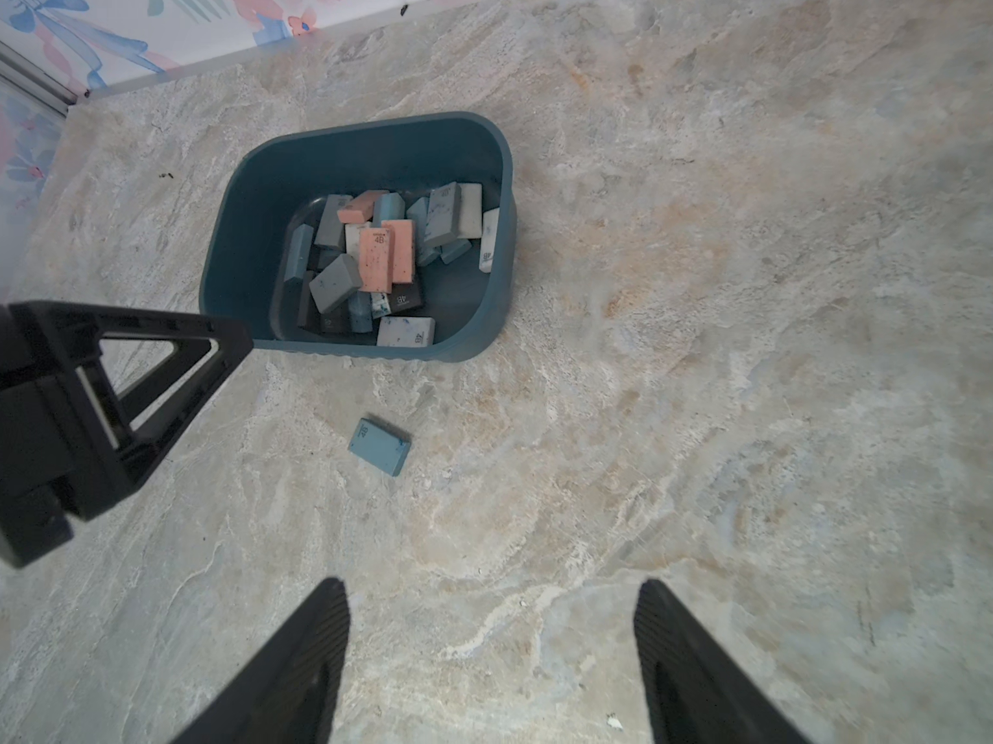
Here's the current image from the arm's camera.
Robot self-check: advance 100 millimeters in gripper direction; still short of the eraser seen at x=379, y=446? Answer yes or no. Yes
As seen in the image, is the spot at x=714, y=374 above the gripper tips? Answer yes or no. Yes
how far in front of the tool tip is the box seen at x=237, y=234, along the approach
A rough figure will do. Around 12 inches
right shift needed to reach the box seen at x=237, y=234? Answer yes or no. No
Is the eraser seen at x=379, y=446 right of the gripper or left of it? Left
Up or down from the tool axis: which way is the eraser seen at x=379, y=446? Down
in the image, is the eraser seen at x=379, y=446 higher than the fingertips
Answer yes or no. Yes
